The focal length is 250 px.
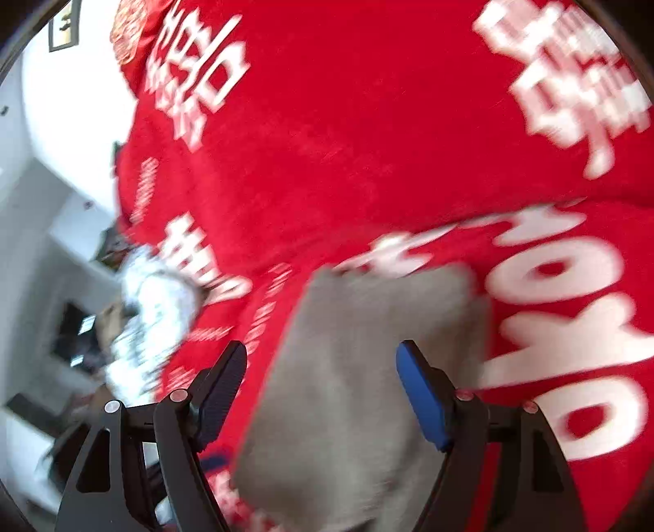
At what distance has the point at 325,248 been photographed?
37.0 cm

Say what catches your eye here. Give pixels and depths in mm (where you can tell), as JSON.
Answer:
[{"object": "garment", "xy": [368, 393]}, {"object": "patterned white cloth", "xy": [151, 311], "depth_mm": 733}]

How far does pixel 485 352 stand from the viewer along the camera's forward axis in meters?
0.165

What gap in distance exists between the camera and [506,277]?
191 mm

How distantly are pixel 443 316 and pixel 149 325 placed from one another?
36.42 inches

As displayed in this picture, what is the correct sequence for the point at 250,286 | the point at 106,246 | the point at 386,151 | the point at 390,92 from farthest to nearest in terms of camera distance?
the point at 106,246, the point at 250,286, the point at 386,151, the point at 390,92

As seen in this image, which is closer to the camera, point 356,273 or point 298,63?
point 298,63

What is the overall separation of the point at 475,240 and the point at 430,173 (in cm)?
10.0

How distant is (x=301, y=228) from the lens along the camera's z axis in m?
0.335

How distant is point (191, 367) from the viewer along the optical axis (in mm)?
588

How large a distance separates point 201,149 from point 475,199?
38.8cm

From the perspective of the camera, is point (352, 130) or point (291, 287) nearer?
point (352, 130)

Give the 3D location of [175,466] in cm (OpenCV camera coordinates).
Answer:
(-3.6, 4.7, 4.2)

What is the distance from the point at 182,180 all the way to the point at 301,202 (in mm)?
340

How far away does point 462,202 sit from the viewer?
210 millimetres

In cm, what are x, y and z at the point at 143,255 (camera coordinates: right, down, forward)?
(-73.8, -10.2, 85.6)

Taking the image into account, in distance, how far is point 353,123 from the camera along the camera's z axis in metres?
0.204

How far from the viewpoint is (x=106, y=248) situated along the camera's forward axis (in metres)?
2.279
